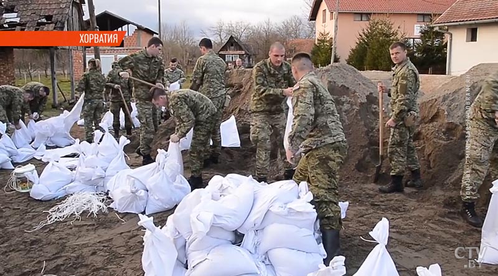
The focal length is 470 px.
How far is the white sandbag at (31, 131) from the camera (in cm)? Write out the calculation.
Endpoints: (31, 119), (31, 140)
Physical size ≈ 37.6 cm
Apparent size = 140 − 119 = 21 px
Depth = focal length × physical size ÷ apparent size = 470 × 37.6 ÷ 21 = 841.5 cm
